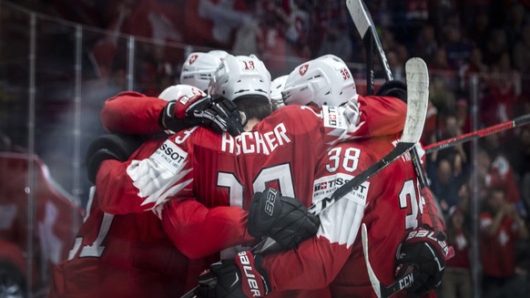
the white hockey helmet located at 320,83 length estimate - 0.28 meters
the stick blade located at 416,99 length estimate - 0.30 meters
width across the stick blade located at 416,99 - 0.08 meters
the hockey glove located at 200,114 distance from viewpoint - 4.51 meters
